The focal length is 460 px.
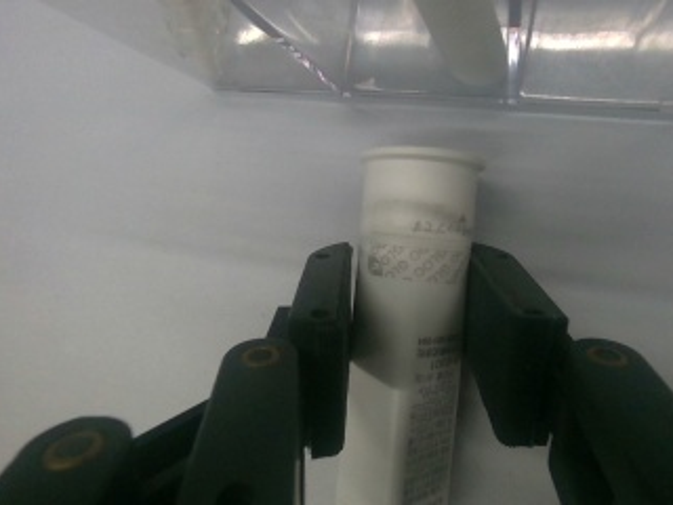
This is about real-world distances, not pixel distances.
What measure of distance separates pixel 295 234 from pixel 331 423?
63 millimetres

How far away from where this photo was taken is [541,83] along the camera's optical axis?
10.2 centimetres

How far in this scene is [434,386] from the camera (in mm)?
80

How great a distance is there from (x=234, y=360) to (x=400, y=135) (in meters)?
0.073

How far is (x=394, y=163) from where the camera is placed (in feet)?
0.262

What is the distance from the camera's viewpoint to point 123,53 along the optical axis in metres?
0.143

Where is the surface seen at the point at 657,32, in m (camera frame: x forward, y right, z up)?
(0.094, 0.069, 0.047)

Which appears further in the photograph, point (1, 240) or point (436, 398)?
point (1, 240)

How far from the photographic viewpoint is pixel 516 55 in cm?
10.4

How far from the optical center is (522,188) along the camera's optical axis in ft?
0.343

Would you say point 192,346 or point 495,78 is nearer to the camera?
point 495,78

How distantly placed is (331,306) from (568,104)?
74 millimetres

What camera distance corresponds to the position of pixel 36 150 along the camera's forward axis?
15.6 centimetres

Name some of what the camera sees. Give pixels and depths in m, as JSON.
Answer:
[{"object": "white cylindrical tube", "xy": [417, 316], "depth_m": 0.079}]

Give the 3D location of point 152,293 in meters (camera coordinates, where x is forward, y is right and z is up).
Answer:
(0.141, -0.056, -0.012)

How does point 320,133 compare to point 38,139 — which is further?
point 38,139

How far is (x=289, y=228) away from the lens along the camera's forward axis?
0.411 feet

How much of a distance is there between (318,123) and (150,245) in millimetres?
64
